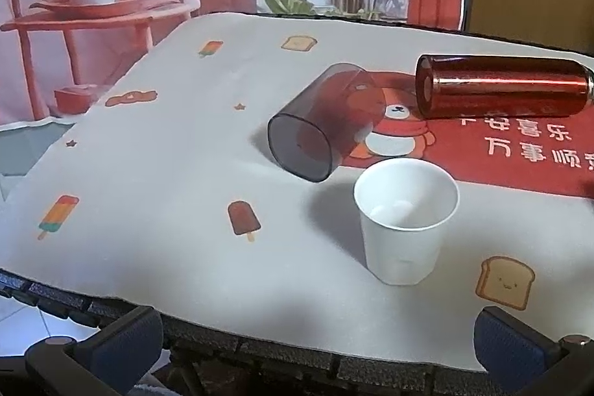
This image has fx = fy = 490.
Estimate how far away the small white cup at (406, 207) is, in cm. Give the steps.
True size ≈ 8.5 cm
Opposite edges: (406, 158), (406, 285)
Apparent size = 285 - 158 = 127 px
Distance from the camera = focal length * true size / apparent size = 490 * 8.5 / 127 = 32.8 cm
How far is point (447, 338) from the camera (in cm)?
29.6
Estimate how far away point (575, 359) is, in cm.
8.7
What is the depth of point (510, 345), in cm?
11.5
